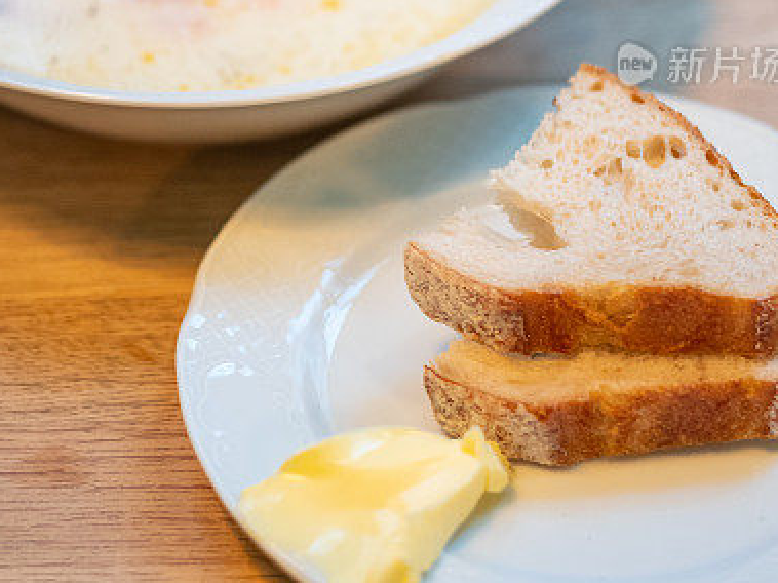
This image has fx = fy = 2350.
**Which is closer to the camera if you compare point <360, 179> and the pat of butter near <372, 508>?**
I'd say the pat of butter near <372, 508>.

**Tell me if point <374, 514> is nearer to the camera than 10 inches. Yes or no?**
No.

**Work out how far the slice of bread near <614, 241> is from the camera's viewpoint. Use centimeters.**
About 57.0 centimeters from the camera.

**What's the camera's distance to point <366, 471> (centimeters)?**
The depth is 53.3 centimeters.

